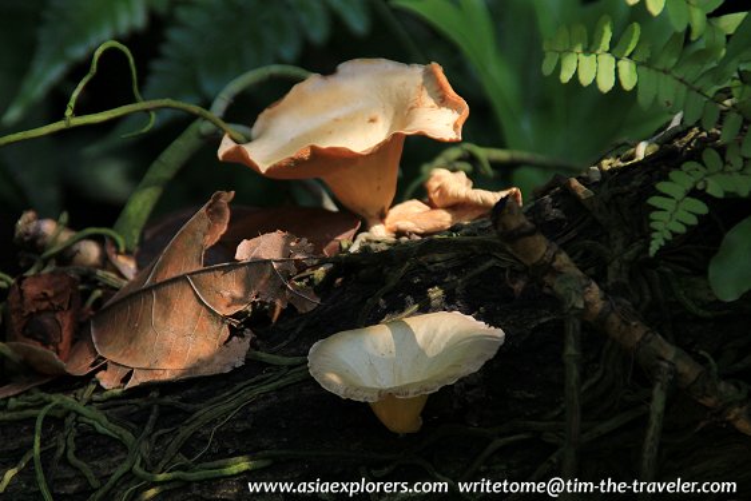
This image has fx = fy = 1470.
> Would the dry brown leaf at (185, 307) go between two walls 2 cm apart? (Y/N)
N
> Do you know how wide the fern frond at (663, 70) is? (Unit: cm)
2.8
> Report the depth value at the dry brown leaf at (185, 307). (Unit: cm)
42.5
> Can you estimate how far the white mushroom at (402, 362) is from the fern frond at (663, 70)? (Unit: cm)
10.5
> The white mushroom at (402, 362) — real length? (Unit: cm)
4.9
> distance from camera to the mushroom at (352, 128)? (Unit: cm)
44.5
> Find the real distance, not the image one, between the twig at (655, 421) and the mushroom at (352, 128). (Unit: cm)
13.6
